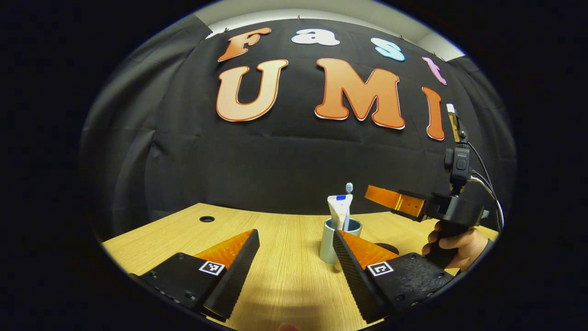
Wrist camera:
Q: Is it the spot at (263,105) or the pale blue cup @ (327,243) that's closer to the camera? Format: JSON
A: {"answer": "pale blue cup @ (327,243)"}
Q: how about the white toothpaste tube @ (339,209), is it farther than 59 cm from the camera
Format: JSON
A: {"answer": false}
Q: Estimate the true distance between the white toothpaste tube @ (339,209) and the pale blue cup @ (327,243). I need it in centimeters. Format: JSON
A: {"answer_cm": 10.6}
